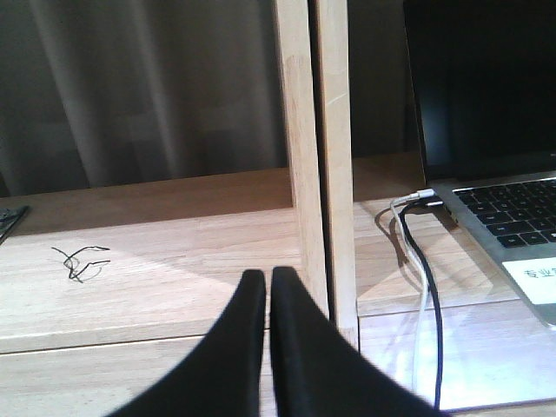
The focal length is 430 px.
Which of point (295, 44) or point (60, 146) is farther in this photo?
point (60, 146)

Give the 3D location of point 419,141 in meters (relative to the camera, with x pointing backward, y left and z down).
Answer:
(-0.505, -0.178, -0.058)

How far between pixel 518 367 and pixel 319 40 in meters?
0.348

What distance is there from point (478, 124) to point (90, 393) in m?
0.490

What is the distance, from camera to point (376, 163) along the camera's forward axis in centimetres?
60.0

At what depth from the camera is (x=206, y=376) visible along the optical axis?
6.9 cm

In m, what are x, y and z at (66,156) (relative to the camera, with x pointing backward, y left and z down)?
(-0.687, 0.317, -0.054)

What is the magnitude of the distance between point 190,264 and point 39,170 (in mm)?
406

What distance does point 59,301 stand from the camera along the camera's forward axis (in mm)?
400

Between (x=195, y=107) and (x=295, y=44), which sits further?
(x=195, y=107)

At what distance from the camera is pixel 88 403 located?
15.76 inches

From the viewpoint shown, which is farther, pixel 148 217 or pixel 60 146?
pixel 60 146

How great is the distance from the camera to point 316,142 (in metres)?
0.299

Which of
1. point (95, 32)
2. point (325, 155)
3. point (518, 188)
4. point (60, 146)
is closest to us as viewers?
point (325, 155)

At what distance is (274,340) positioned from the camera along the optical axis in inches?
3.86

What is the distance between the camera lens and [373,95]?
642mm

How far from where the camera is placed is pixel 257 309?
9.3 cm

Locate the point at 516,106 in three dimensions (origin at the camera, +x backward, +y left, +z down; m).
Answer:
(-0.496, -0.285, -0.097)

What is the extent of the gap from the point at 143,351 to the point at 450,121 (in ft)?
1.329

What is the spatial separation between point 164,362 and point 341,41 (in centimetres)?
30.1

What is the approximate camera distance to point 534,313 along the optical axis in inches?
12.43

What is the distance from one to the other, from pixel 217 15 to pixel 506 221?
45.1 centimetres

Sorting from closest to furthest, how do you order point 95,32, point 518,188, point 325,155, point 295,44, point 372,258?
point 295,44
point 325,155
point 372,258
point 518,188
point 95,32
